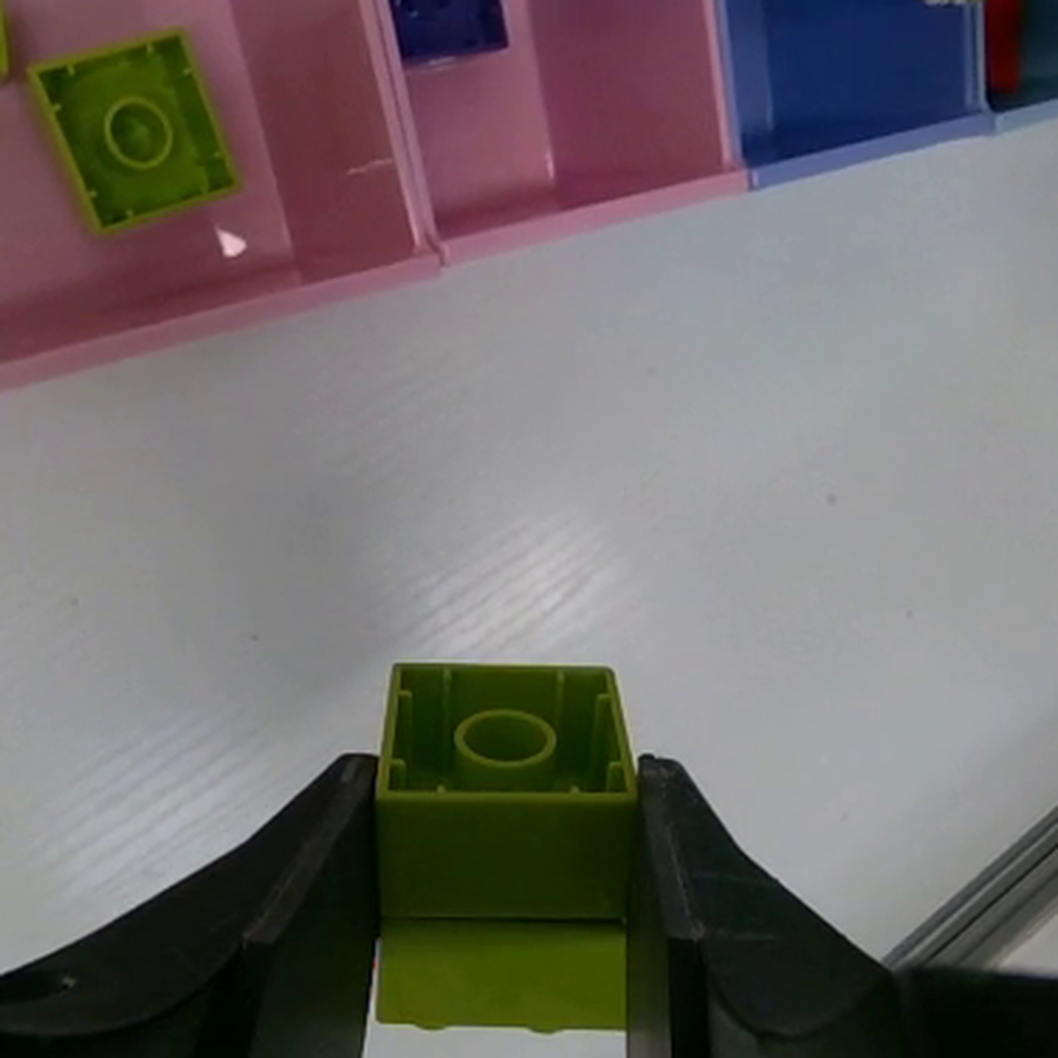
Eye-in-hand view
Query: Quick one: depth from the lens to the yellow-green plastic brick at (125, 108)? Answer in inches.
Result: Around 8.7 in.
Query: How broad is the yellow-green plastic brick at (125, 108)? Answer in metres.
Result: Around 0.032 m.
